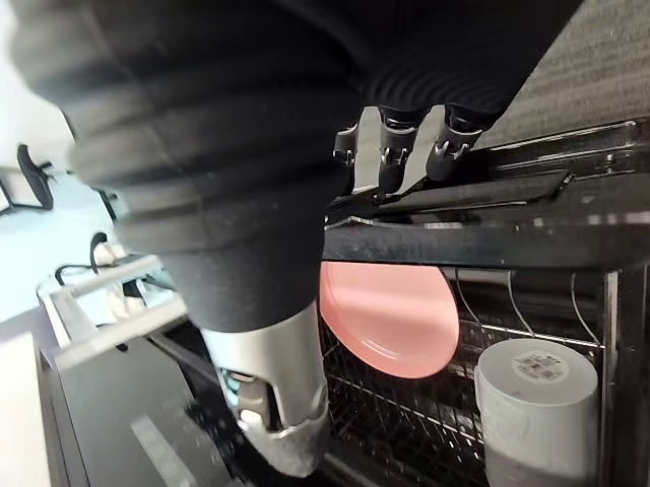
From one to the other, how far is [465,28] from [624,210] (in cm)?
6.4

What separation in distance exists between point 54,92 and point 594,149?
19.6 centimetres

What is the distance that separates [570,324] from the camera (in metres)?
0.20

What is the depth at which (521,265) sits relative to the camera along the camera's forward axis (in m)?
0.10

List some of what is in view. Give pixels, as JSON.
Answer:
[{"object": "cup", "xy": [534, 406]}]

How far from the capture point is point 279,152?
0.05 m

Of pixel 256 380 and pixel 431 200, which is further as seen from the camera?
pixel 431 200

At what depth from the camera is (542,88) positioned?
540 mm

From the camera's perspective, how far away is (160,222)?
0.180 ft

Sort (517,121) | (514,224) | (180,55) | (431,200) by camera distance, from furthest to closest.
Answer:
(517,121) → (431,200) → (514,224) → (180,55)

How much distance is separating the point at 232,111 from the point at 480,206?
99mm

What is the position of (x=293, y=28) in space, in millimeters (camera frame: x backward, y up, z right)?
(-49, 36, -4)

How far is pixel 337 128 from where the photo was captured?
63mm

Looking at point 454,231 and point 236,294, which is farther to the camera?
point 454,231

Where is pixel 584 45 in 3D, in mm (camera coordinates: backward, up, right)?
(-474, 334, 420)

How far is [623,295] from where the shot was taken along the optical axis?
0.13 meters

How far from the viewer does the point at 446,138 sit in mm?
149

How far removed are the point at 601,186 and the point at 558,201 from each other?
1.1cm
